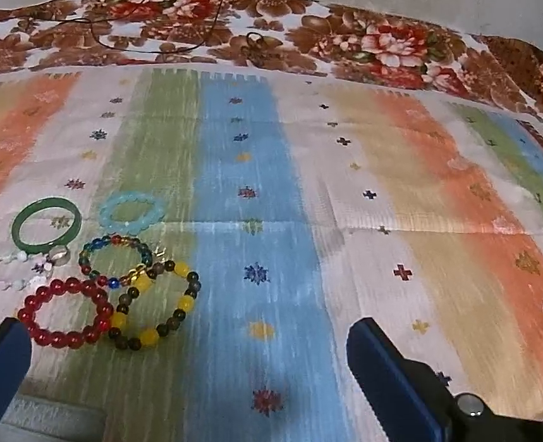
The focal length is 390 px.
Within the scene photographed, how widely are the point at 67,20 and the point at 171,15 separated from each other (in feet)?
0.902

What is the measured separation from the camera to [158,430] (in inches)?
8.53

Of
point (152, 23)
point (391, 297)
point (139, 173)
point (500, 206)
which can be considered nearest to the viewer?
point (391, 297)

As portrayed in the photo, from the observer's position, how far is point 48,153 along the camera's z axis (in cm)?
42.5

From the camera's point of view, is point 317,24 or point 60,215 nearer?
point 60,215

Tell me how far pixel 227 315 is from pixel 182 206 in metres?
0.139

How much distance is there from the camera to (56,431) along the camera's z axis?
7.20 inches

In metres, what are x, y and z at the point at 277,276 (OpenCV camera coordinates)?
(0.006, 0.048, 0.337)

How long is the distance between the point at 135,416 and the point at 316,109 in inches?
20.51

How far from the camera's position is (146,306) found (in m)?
0.290

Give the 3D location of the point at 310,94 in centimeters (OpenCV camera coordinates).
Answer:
(7.4, -21.7, 65.0)

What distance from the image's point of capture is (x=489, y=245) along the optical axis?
41.2cm

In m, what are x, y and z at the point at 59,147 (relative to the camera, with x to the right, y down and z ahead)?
(-0.269, -0.096, 0.439)

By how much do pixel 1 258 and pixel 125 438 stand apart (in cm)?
20.8

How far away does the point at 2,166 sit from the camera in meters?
0.392

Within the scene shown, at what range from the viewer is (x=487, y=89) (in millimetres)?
866

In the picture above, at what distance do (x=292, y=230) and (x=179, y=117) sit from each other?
26.4 centimetres

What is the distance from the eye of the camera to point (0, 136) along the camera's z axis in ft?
1.443

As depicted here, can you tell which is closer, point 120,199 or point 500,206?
point 120,199

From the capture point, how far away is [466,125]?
680 mm

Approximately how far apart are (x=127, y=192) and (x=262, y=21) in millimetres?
695

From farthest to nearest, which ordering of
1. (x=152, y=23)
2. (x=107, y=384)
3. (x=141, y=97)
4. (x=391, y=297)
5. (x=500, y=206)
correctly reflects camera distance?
(x=152, y=23)
(x=141, y=97)
(x=500, y=206)
(x=391, y=297)
(x=107, y=384)

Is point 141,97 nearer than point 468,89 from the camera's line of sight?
Yes
